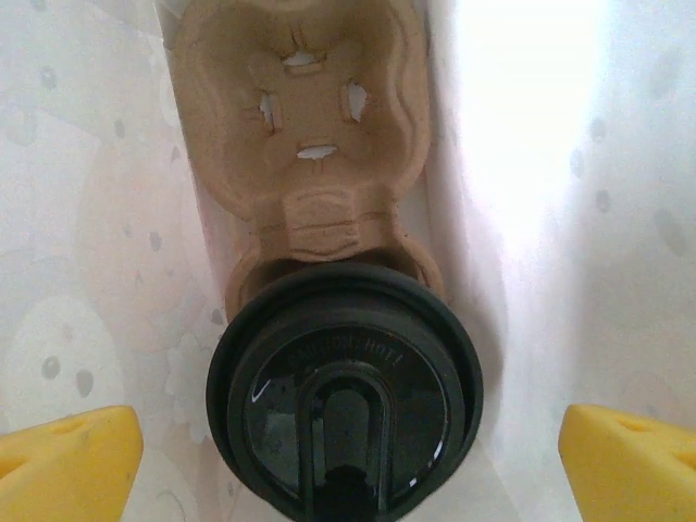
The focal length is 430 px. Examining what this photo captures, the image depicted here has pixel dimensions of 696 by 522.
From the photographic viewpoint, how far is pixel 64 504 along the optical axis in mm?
71

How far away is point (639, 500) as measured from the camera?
0.230ft

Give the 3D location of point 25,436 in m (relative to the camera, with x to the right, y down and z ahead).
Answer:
(-0.058, 0.031, 0.076)

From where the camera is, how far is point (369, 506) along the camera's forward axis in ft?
0.426

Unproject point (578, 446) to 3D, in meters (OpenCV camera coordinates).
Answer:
(0.048, 0.037, 0.088)

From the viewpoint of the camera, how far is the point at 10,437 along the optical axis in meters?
0.076

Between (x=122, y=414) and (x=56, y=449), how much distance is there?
17 millimetres

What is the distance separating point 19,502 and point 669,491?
9.6 centimetres

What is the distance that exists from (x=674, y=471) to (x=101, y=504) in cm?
9.9

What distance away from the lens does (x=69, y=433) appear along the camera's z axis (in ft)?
0.250

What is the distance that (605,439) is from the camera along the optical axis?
0.079 meters

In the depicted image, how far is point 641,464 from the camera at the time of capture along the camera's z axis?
0.070 metres

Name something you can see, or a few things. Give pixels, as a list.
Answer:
- pulp cup carrier (305, 120)
- takeout coffee (343, 392)

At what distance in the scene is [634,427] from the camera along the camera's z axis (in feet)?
0.255
